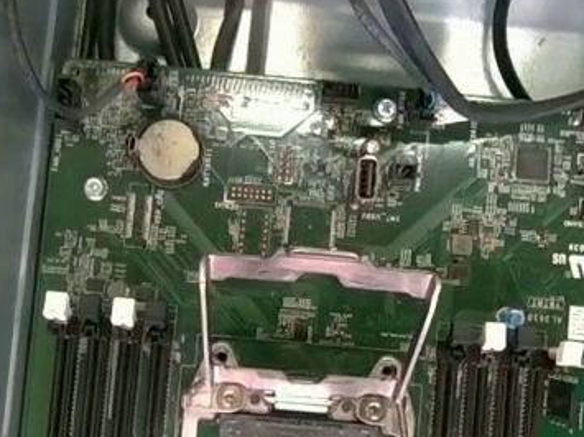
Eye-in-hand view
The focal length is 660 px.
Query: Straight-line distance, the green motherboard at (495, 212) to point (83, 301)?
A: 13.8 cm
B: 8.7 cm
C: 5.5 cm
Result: A
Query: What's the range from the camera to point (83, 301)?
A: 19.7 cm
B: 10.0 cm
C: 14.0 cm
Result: A
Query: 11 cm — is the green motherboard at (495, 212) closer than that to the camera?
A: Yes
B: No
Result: B
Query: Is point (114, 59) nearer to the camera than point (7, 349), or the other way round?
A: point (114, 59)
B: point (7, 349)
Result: B
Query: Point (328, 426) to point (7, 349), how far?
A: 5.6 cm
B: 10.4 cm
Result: B
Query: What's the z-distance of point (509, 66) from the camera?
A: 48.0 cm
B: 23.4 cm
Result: B
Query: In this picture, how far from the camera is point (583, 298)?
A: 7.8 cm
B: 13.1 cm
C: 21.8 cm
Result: C
